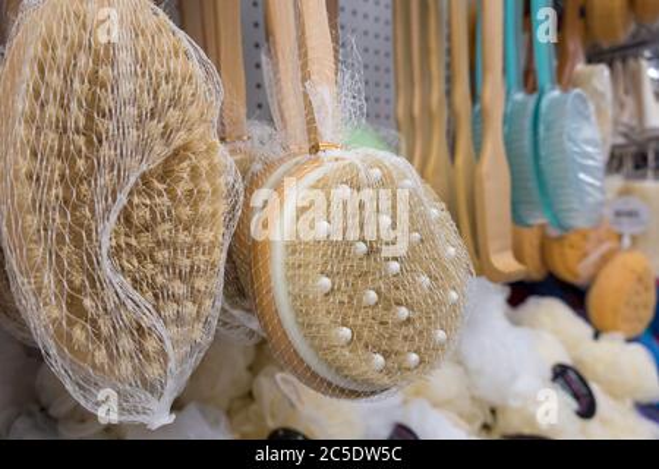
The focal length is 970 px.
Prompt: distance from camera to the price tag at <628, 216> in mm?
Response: Roughly 1356 mm

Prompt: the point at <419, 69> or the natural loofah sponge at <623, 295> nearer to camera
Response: The point at <419, 69>

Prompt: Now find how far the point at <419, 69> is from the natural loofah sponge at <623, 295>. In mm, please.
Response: Roughly 456 mm

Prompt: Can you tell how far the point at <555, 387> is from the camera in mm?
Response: Roughly 1150 mm

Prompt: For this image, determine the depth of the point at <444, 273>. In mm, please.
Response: Roughly 812 mm

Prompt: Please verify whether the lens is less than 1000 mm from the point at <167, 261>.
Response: Yep

